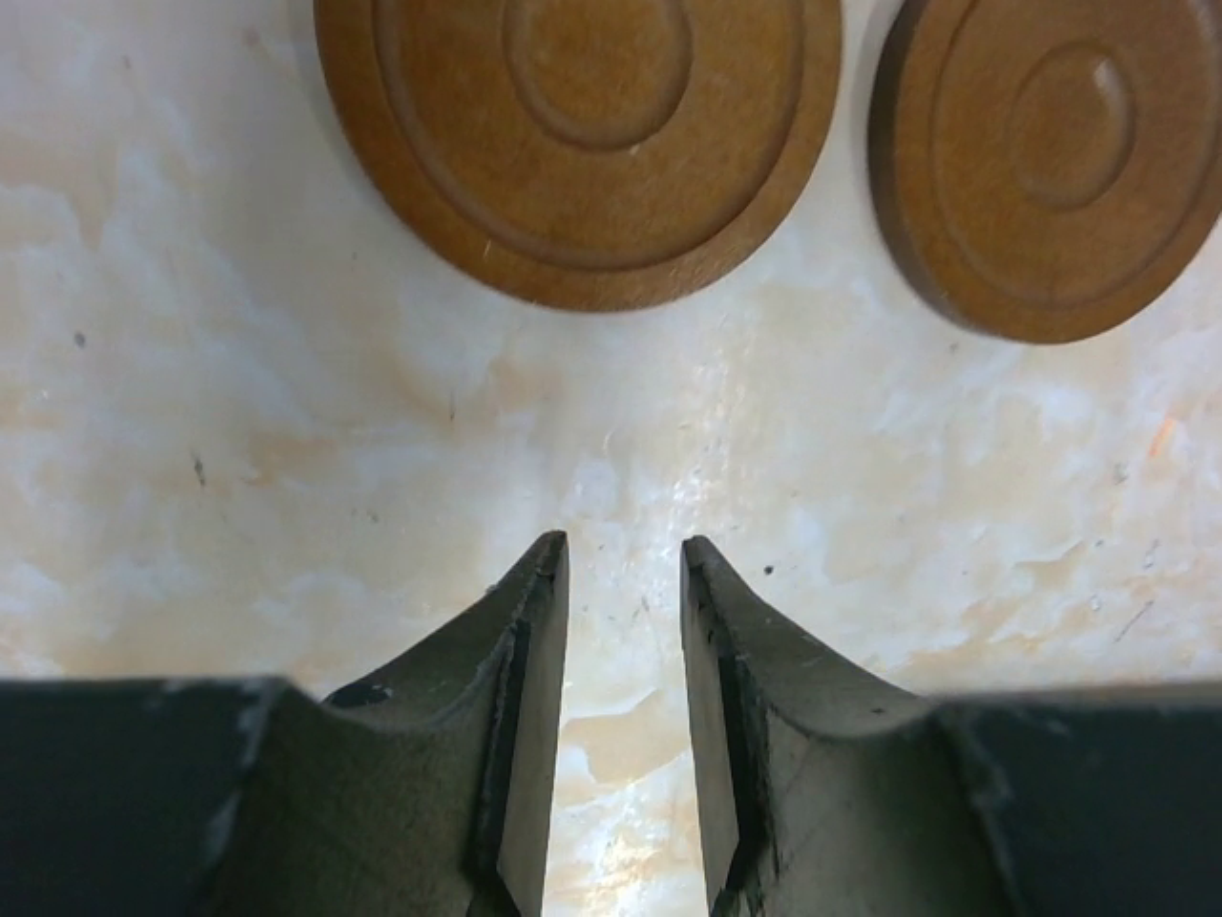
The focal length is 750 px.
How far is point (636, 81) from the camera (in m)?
0.158
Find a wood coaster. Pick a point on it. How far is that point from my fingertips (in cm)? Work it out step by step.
Where the fingertips would meet: pixel (625, 556), depth: about 14.9 cm
Wood coaster: pixel (592, 153), depth: about 15.8 cm
Forward = object depth - fingertip depth = 15.8 - 14.9 = 0.9 cm
Right of the fingertips: about -0.7 cm
Down from the fingertips: about -8.4 cm
Straight-line distance = sqrt(forward^2 + right^2 + down^2) = sqrt(0.9^2 + (-0.7)^2 + (-8.4)^2) = 8.5 cm
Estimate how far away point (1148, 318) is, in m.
0.222
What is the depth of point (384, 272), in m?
0.161
